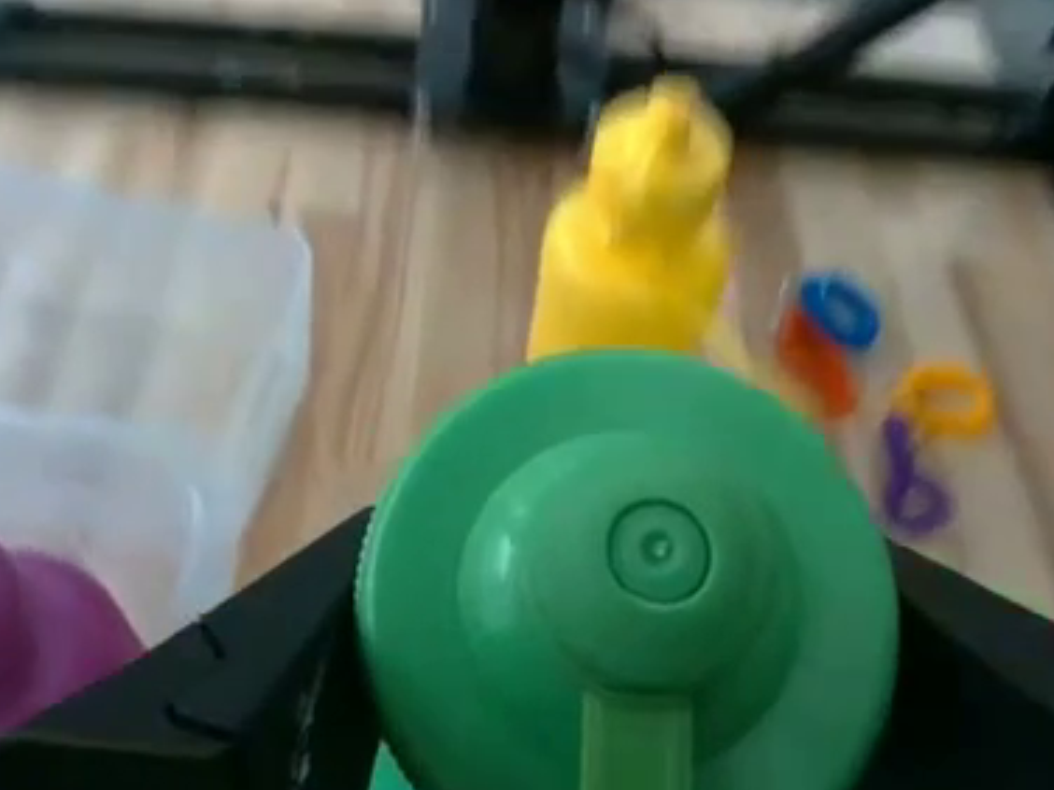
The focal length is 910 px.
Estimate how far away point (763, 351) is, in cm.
49.4
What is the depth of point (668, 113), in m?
0.30
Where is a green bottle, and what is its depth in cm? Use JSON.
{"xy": [626, 595], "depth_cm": 6.9}
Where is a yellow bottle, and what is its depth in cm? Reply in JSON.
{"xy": [632, 278], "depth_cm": 32.9}
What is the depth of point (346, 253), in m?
0.51
